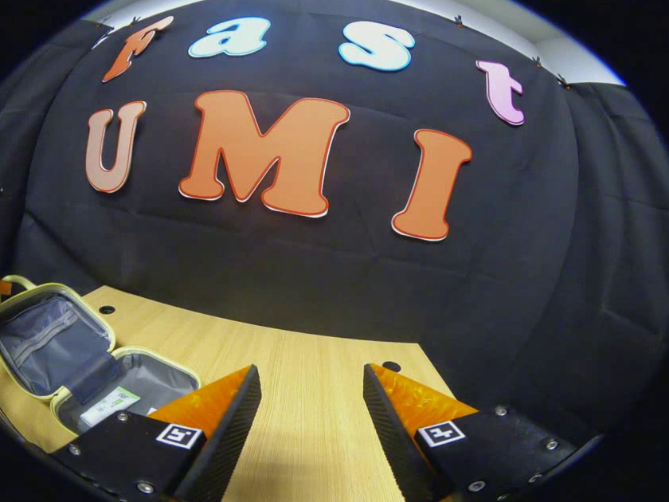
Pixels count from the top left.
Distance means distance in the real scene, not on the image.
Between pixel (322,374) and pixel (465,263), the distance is 49.3 cm.
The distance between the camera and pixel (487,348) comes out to 75.8 cm.
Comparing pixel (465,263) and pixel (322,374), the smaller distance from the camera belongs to pixel (322,374).
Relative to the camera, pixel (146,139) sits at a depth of 49.8 cm.
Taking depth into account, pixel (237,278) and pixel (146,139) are 50.4 cm apart.
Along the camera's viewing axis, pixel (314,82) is 49.5 cm out.
